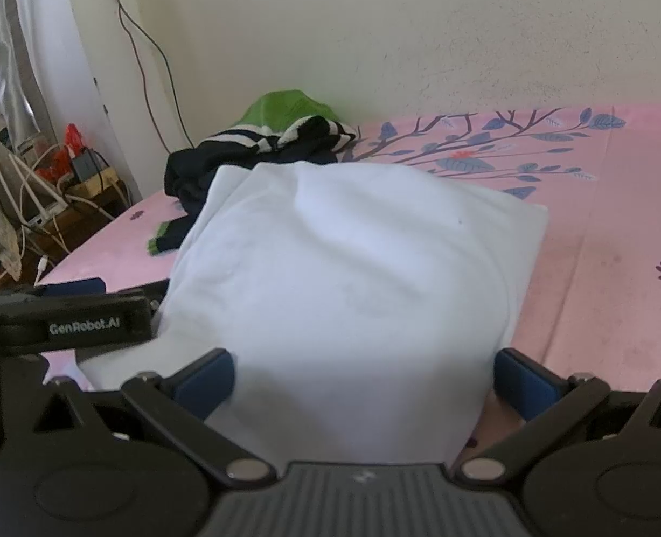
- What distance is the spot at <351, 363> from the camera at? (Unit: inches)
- approximately 4.9 in
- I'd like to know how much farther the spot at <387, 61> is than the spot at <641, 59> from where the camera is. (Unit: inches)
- approximately 7.4 in
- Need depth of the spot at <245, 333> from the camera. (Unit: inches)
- approximately 5.8 in
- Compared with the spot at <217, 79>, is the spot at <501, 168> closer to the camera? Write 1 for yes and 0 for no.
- 1
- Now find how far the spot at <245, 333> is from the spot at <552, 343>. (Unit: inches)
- approximately 5.0 in
